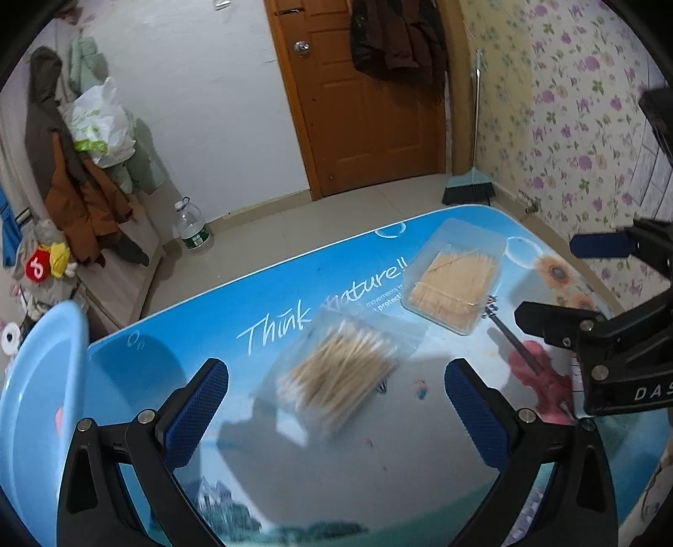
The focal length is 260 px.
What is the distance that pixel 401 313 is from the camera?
18.8 centimetres

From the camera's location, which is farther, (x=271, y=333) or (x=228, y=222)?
(x=228, y=222)

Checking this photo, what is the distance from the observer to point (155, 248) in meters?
1.261

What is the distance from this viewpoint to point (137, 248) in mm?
989

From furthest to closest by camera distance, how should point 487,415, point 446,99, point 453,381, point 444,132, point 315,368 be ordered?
point 444,132 > point 446,99 > point 315,368 > point 453,381 > point 487,415

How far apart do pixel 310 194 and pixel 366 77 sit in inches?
29.87

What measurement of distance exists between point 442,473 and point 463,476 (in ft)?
0.042

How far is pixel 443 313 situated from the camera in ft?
0.574

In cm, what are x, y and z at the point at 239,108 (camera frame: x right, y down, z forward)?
(-48.1, -88.4, 100.8)

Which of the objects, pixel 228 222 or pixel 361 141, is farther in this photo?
pixel 228 222

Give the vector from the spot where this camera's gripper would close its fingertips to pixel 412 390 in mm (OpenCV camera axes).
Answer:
(47, 30, 14)

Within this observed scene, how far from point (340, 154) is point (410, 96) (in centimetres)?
55.1

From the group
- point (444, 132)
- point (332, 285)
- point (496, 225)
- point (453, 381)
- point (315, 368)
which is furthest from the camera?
point (444, 132)

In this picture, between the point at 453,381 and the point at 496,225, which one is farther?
the point at 496,225

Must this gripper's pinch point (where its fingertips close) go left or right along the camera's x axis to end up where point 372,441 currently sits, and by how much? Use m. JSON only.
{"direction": "right", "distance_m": 0.021}

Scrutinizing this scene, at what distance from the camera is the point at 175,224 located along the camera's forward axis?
1.332m

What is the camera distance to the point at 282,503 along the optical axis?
10.5 centimetres

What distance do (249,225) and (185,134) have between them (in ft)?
2.187

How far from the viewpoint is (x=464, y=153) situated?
1.245 m

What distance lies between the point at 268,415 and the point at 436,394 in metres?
0.106

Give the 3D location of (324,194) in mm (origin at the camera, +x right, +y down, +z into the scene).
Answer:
(-66, -538, 1468)

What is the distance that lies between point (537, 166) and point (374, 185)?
0.969 meters

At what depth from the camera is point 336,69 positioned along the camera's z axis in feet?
3.175

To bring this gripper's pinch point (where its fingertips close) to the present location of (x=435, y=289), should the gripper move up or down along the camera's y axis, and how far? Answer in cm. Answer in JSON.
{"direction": "up", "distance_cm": 3.1}

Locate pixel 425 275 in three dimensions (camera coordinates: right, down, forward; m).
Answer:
(0.072, -0.008, 0.200)

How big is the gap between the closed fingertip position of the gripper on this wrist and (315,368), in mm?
26

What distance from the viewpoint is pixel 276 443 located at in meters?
0.134
